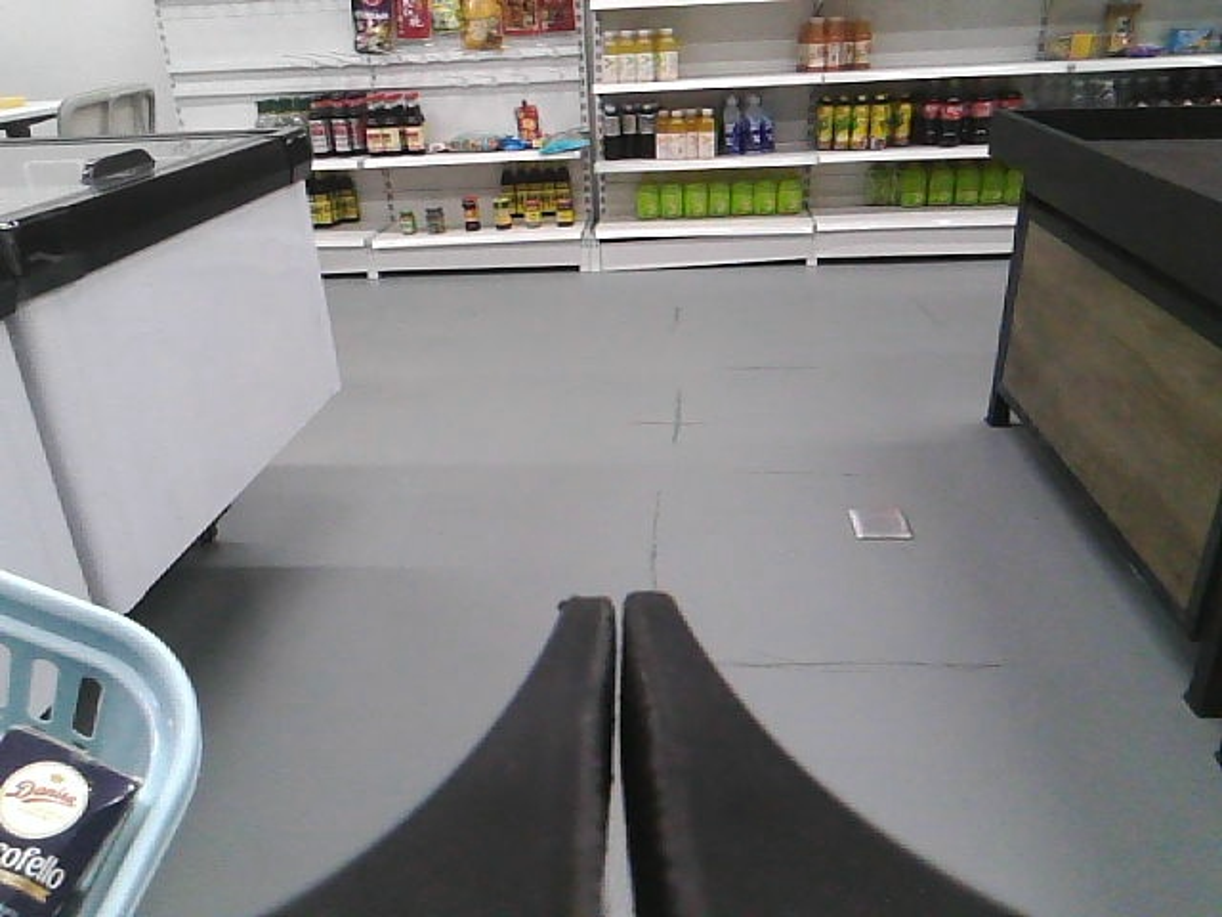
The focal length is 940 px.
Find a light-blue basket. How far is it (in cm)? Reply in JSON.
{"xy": [146, 715], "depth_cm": 31.4}
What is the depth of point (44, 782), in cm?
28.0
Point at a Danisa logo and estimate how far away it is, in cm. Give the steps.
Pixel: (44, 797)
Endpoints: (44, 761), (44, 837)
Span in pixels = 837 − 761 = 76 px
Actual span ≈ 2.2 cm
Depth = focal length × actual span / span in pixels = 940 × 2.2 / 76 = 27.2 cm
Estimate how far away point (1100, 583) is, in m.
1.759
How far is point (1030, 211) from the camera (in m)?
2.119
